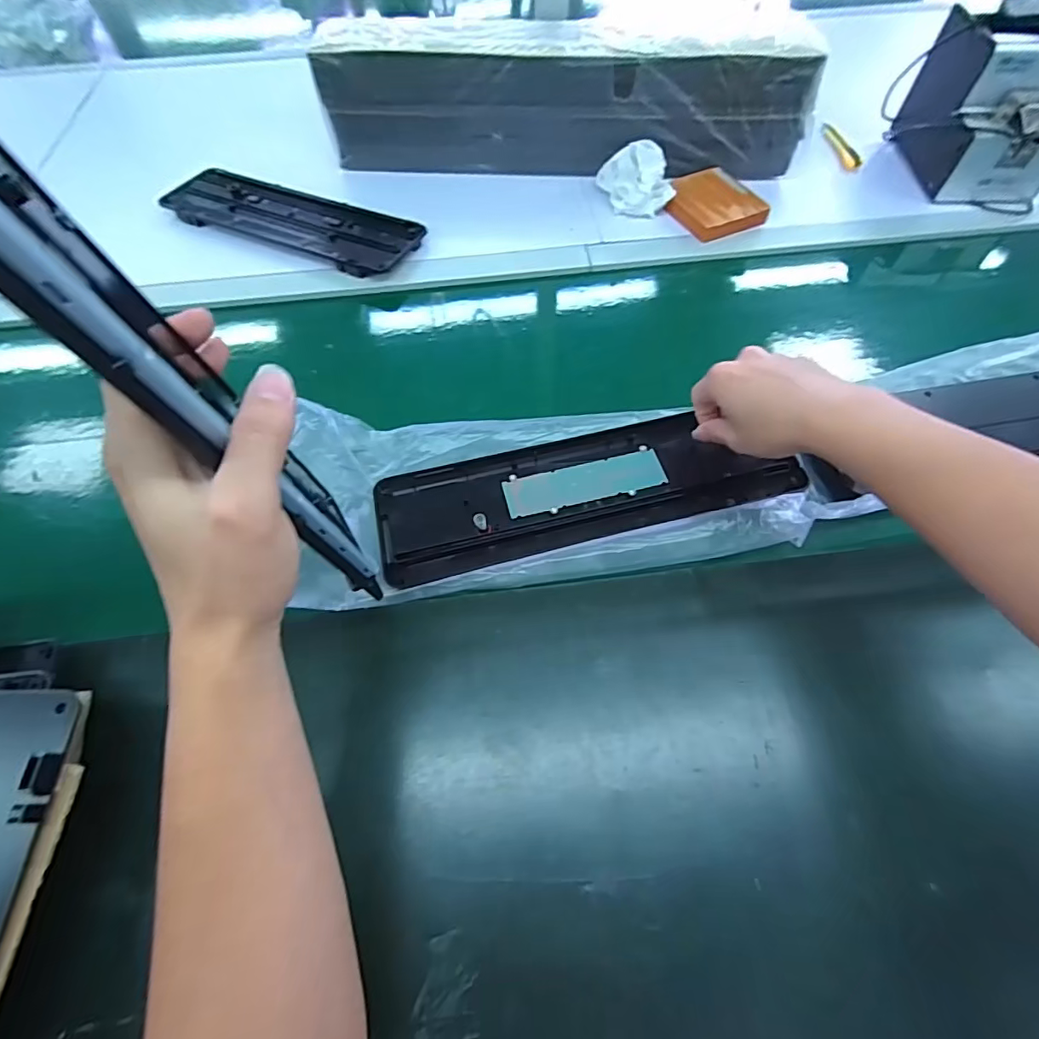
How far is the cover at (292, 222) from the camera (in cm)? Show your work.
Opposite edges: (170, 191), (409, 256)
Physical size ~ 31.6 cm
Size in the image = sqrt((409 - 170)**2 + (256 - 191)**2) = 248 px
Focal length ~ 520 px
Distance = focal length * physical size / size in the image = 520 * 31.6 / 248 = 66.3 cm
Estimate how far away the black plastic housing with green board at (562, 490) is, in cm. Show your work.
Opposite edges: (380, 565), (799, 462)
Physical size ~ 37.5 cm
Size in the image = sqrt((799 - 380)**2 + (565 - 462)**2) = 431 px
Distance = focal length * physical size / size in the image = 520 * 37.5 / 431 = 45.2 cm
